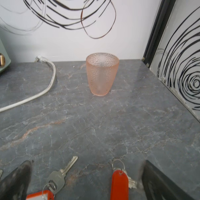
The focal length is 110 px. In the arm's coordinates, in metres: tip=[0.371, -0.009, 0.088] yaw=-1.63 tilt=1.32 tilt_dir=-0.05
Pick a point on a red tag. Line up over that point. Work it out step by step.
Red tag: at (119, 183)
Going straight down, the gripper lands at: (88, 191)
Error right in the image: about 0.042 m
Error up in the image: about 0.006 m
Image right, in the arm's axes = (cos(yaw), sin(yaw)) = (cos(-1.63), sin(-1.63)) = (-0.059, -0.998)
Image up, in the arm's axes = (-sin(yaw), cos(yaw)) = (0.998, -0.059)
Move = error right * image right + error up * image up = 0.042 * (-0.059, -0.998) + 0.006 * (0.998, -0.059) = (0.004, -0.042) m
New position = tip + move = (0.371, -0.009) + (0.004, -0.042) = (0.375, -0.051) m
Distance to move = sqrt(0.004^2 + (-0.042)^2) = 0.042 m
Lined up already (within 0.02 m)? 0.042 >= 0.02, so no
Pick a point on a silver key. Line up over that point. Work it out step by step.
Silver key: at (58, 178)
Going straight down, the gripper lands at: (88, 191)
Error right in the image: about -0.042 m
Error up in the image: about 0.013 m
Image right, in the arm's axes = (cos(yaw), sin(yaw)) = (cos(-1.63), sin(-1.63)) = (-0.059, -0.998)
Image up, in the arm's axes = (-sin(yaw), cos(yaw)) = (0.998, -0.059)
Move = error right * image right + error up * image up = -0.042 * (-0.059, -0.998) + 0.013 * (0.998, -0.059) = (0.015, 0.041) m
New position = tip + move = (0.371, -0.009) + (0.015, 0.041) = (0.386, 0.032) m
Distance to move = sqrt(0.015^2 + 0.041^2) = 0.044 m
Lined up already (within 0.02 m)? 0.044 >= 0.02, so no
